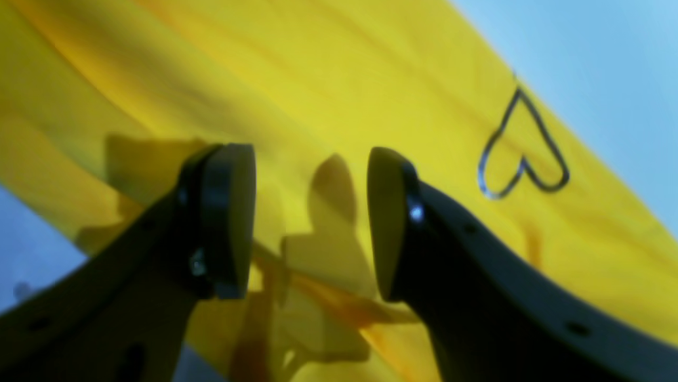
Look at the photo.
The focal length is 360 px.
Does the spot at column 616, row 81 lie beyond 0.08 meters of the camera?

Yes.

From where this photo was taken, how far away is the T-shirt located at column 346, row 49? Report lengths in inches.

6.2 inches.

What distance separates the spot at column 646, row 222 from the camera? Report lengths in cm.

18.9 centimeters.

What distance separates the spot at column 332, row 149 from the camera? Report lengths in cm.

16.1 centimeters.

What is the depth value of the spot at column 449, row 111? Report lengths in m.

0.169 meters.

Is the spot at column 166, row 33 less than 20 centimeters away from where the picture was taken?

Yes.

